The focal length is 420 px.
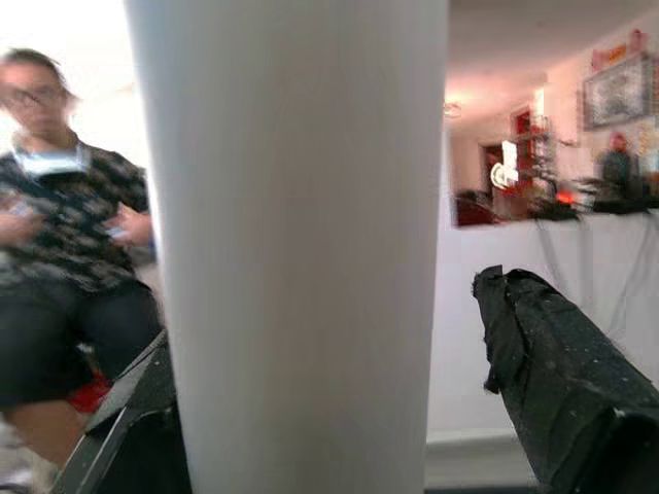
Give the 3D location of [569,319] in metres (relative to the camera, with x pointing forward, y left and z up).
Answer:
(0.075, -0.043, -0.014)

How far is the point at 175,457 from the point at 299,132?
0.170 ft

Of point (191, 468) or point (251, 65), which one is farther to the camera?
point (191, 468)

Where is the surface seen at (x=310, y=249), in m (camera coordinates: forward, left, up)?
(0.045, 0.002, -0.001)

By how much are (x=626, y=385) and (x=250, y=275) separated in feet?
0.187

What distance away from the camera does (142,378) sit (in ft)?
0.221

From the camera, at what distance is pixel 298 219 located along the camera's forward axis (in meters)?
0.044

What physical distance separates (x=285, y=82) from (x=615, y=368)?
0.064m

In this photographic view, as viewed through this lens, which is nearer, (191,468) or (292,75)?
(292,75)

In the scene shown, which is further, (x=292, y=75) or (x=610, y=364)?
(x=610, y=364)

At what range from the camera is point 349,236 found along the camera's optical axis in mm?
46

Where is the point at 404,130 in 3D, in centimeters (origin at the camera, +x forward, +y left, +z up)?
(4.7, -0.8, 1.3)

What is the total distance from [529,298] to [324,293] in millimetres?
53

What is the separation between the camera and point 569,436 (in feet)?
0.205

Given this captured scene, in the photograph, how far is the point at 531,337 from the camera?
75mm

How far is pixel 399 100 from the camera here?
0.149ft

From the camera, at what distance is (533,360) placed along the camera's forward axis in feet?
0.240

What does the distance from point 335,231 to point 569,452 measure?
0.051 m

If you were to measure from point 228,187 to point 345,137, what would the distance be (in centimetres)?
1.3

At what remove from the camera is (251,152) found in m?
0.042

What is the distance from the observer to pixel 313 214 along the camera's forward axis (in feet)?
0.143
